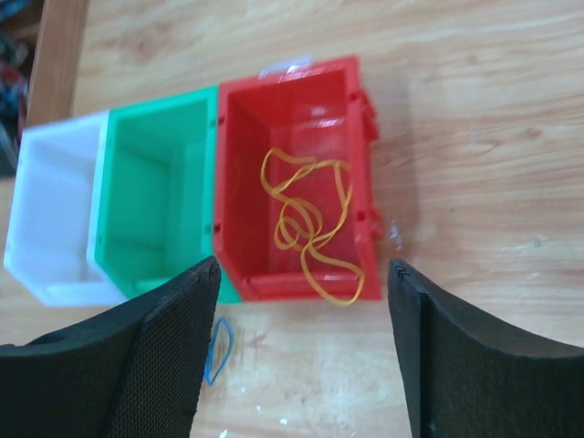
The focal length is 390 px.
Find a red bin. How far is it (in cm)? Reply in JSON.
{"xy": [298, 111], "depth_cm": 35.4}
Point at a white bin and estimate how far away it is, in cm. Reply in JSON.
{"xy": [46, 251], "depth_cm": 40.8}
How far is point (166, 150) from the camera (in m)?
0.417
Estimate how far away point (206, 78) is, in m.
0.438
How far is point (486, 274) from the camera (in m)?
0.303
